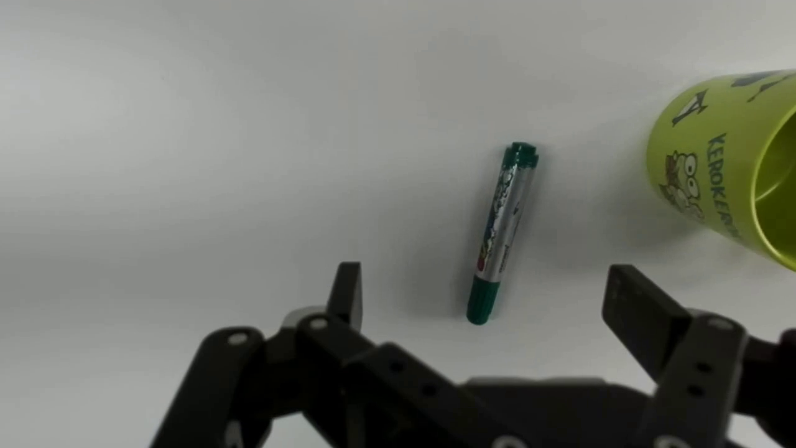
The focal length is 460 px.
Set the gripper width for the marker near (505, 218): how wide is it? (Unit: centimeters) No need to be exact.
About 2 centimeters across.
How long is the marker near (505, 218) physically? (Unit: centimeters) No need to be exact.
Looks like 12 centimeters.
